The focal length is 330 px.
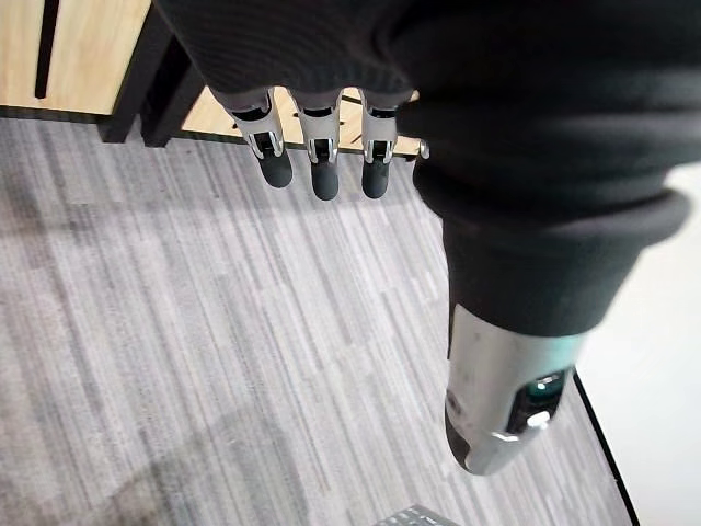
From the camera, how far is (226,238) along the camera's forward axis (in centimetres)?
73.3

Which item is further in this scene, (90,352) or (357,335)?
(357,335)

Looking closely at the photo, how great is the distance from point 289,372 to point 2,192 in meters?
0.57

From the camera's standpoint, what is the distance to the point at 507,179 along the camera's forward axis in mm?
56

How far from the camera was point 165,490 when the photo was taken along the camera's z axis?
51.6 centimetres

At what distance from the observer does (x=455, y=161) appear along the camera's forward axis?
0.06 meters

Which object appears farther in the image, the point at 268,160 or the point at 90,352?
the point at 90,352

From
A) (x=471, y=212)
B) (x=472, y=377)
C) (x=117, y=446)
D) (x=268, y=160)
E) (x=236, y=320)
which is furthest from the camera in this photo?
(x=236, y=320)

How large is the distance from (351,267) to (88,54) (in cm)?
67.6

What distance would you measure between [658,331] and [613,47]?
1.84 metres

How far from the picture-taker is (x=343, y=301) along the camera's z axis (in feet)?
2.95

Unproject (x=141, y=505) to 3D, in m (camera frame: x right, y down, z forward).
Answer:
(-0.326, 0.348, 0.492)

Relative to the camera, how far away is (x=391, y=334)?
3.205 feet

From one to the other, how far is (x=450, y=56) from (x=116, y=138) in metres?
0.76

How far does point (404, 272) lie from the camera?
3.643ft

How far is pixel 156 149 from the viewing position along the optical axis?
681 millimetres

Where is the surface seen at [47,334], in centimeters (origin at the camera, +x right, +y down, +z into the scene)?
(-45.7, 9.1, 48.2)

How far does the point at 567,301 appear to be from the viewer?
6.4 cm

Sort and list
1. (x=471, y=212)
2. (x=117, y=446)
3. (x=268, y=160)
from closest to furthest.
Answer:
(x=471, y=212) → (x=268, y=160) → (x=117, y=446)

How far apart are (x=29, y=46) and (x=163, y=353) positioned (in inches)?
18.02

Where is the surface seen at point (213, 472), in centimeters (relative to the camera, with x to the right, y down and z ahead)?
(-25.1, 34.1, 56.6)

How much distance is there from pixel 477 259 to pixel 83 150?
763 millimetres

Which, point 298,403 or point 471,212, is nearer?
point 471,212
